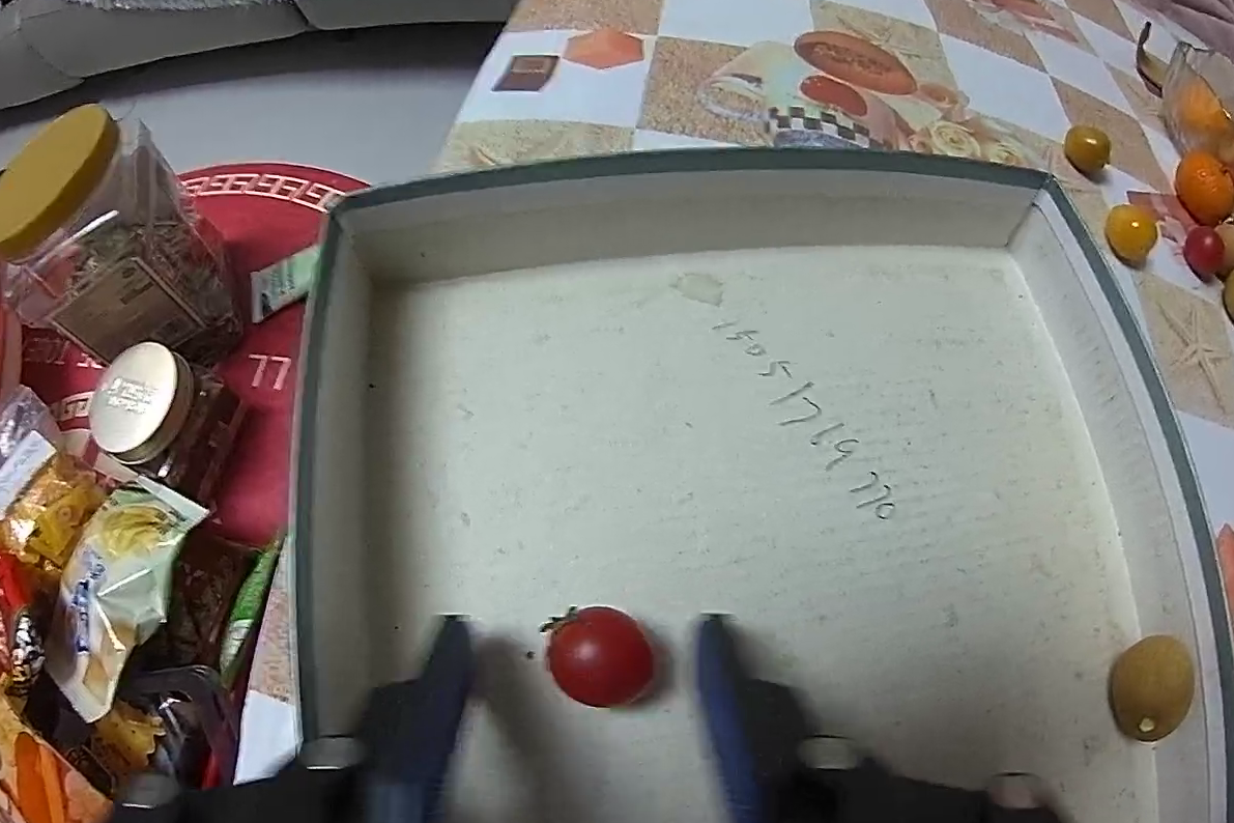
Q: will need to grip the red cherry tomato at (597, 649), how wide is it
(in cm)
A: 1.9 centimetres
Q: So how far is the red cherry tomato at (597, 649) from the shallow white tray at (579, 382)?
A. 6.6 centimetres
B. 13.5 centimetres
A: A.
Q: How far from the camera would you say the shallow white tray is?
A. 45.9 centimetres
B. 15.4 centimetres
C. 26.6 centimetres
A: B.
